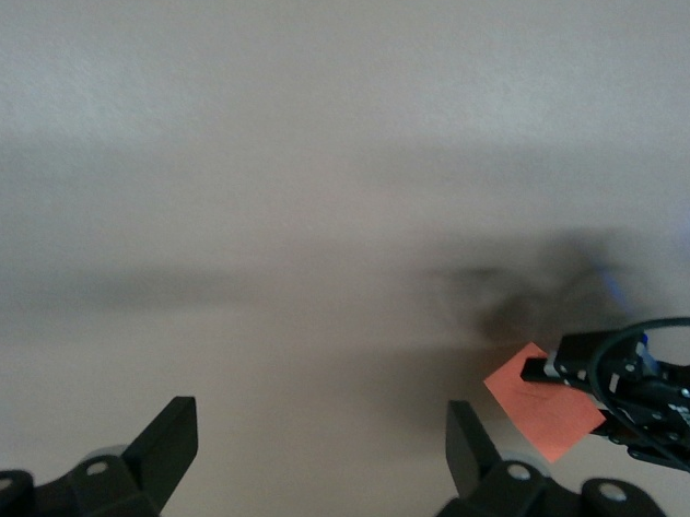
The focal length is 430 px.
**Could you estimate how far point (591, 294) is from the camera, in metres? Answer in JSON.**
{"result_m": 0.376}

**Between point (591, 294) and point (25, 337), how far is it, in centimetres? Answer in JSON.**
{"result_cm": 47.7}

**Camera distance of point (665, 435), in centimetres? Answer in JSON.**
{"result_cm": 26.6}

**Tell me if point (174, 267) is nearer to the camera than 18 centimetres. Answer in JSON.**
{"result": false}

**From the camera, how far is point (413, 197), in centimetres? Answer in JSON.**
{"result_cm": 33.5}

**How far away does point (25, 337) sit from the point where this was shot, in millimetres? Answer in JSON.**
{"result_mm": 335}

